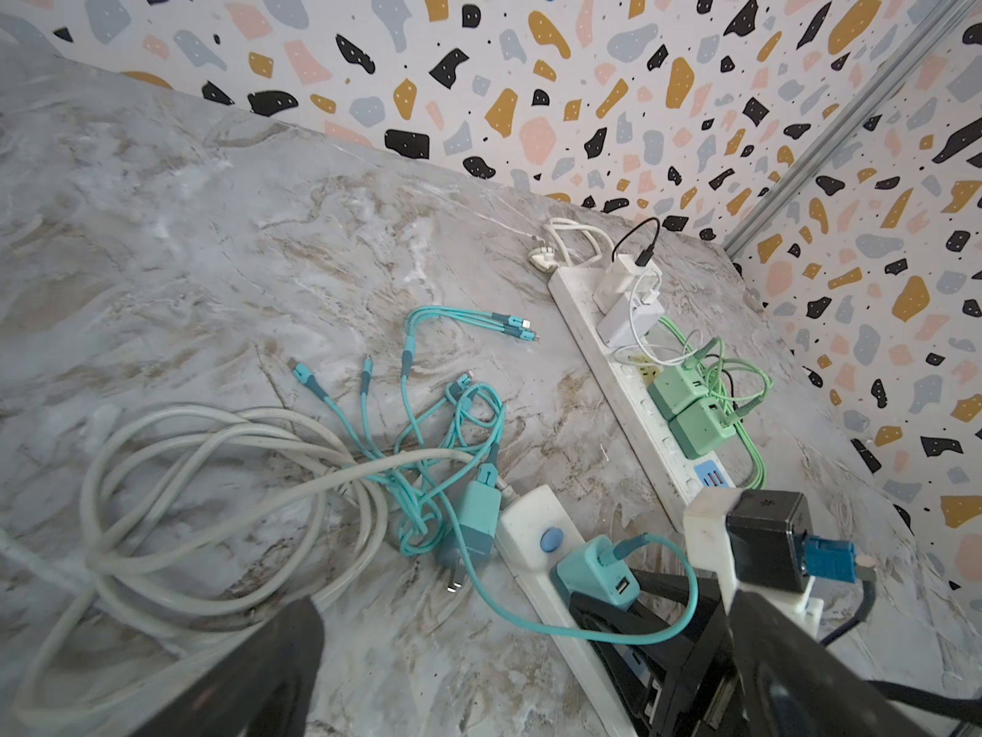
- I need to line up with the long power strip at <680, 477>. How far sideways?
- 14.2 centimetres right
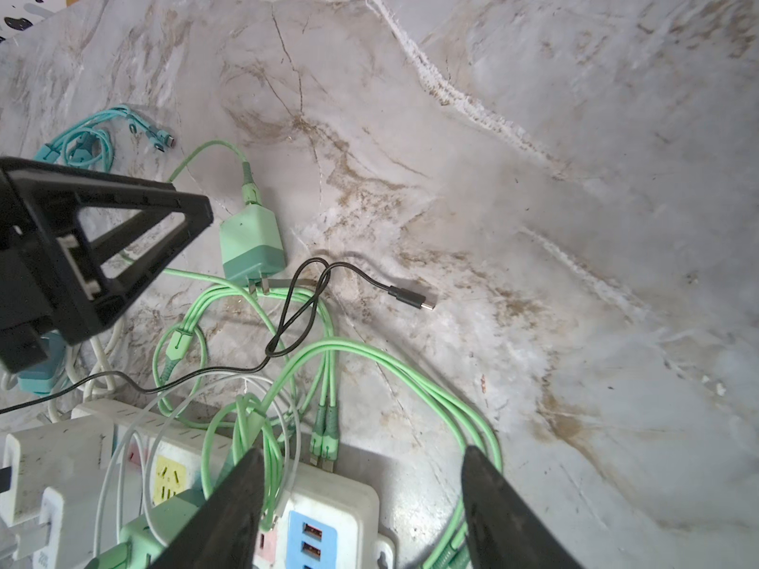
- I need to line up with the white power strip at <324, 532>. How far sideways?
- 2.3 centimetres left
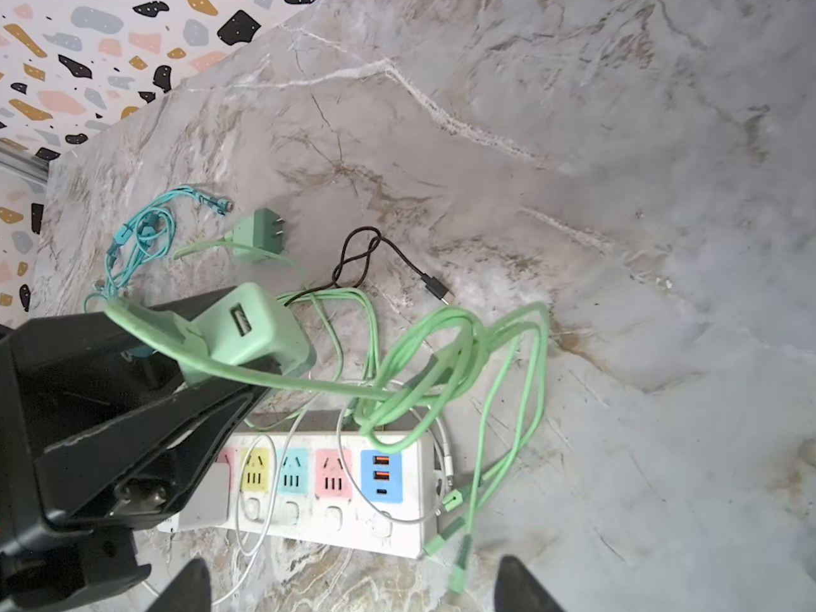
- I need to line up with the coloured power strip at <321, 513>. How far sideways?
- 2.6 centimetres left
